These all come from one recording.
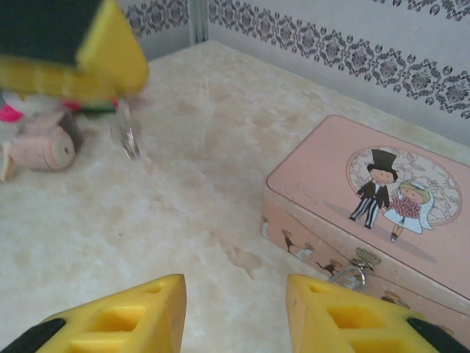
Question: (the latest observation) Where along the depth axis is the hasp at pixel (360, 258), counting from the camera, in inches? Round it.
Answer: 10 inches.

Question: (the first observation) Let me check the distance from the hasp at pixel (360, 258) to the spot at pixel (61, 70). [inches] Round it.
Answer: 11 inches.

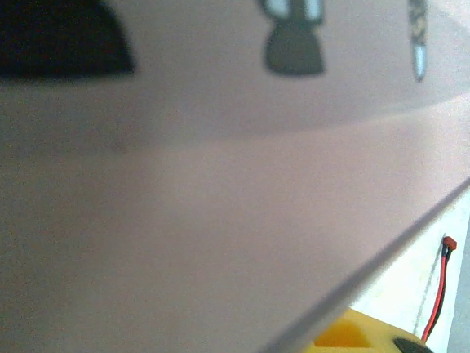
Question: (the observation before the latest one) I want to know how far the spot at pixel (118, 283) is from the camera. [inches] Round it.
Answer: 12 inches.

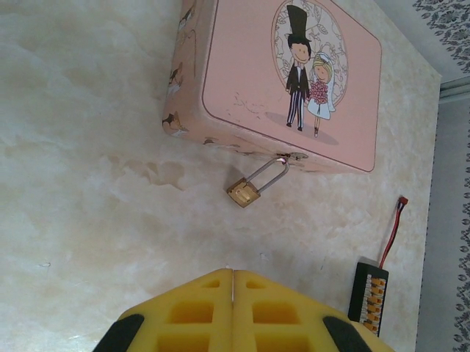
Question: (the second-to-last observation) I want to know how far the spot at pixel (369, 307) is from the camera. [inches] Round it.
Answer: 10 inches.

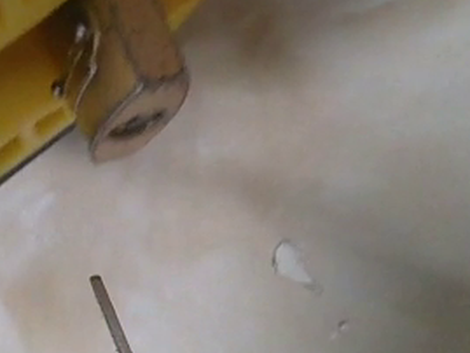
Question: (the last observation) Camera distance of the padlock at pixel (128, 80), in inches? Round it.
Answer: 3 inches.

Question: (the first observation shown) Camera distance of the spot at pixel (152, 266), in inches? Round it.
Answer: 13 inches.

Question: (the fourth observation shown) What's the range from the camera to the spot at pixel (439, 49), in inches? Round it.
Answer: 4 inches.

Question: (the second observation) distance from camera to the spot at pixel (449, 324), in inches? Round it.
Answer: 17 inches.

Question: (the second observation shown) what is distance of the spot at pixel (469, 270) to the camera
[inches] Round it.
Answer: 20 inches.

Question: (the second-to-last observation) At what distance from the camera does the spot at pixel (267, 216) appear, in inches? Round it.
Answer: 14 inches.

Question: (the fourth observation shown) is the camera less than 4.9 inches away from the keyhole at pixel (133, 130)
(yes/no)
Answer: Yes.

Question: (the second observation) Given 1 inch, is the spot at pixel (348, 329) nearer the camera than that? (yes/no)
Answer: No.

